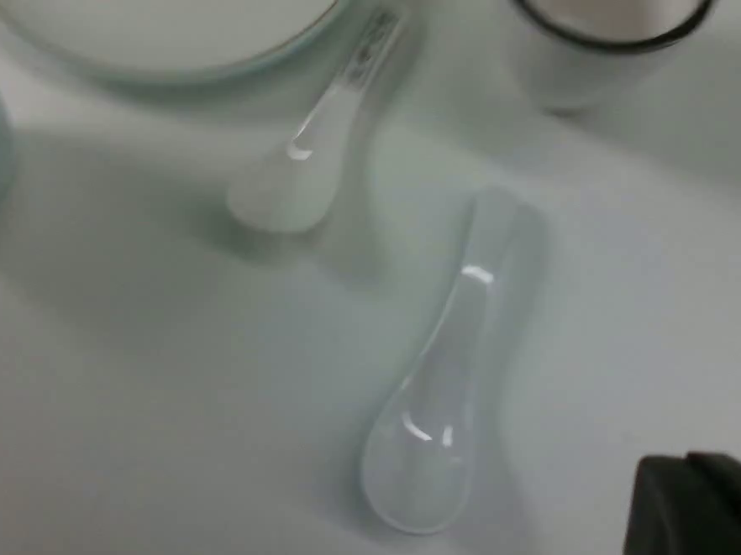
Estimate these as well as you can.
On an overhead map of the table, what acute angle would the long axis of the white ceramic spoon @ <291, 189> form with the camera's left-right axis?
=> 55°
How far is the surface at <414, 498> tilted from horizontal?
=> 1°
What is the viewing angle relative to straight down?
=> 19°
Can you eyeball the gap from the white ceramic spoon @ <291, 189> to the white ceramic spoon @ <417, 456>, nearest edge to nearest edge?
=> 0.057 m
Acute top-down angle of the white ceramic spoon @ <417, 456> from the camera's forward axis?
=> 12°
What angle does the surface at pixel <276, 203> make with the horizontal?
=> 9°
